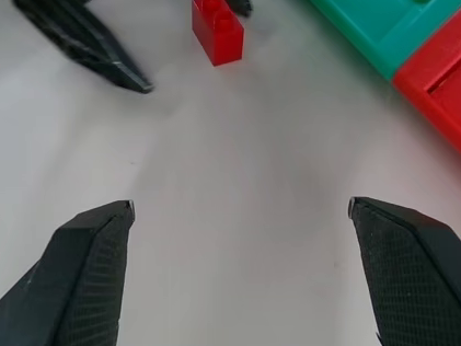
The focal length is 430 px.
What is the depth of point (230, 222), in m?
0.173
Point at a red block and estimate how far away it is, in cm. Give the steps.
Pixel: (218, 27)
Endpoints: (199, 38), (236, 17)
Size in the image = sqrt((236 - 199)**2 + (38 - 17)**2) = 43 px
Actual size ~ 2.2 cm
Distance from the camera = focal length * actual size / size in the image = 430 * 2.2 / 43 = 22.0 cm
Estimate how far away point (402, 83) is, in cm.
18.2
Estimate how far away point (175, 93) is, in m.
0.208
